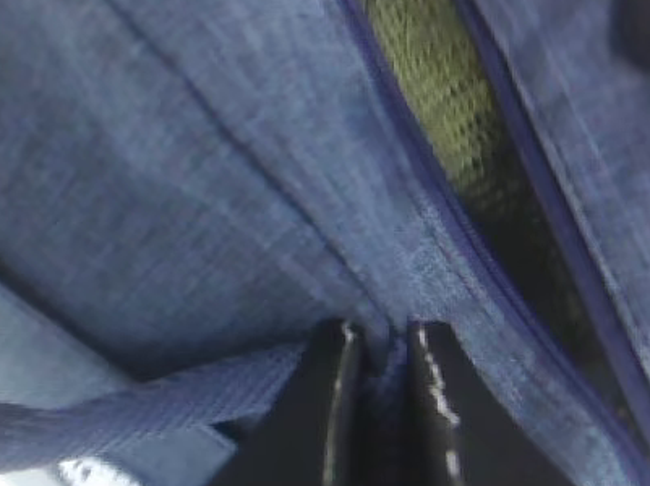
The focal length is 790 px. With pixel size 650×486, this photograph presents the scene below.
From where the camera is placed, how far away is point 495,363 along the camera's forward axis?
119mm

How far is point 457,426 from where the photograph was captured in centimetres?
8.9

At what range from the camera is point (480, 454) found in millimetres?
83

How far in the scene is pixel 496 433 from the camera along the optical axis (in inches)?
3.42

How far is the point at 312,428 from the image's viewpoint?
0.089 metres
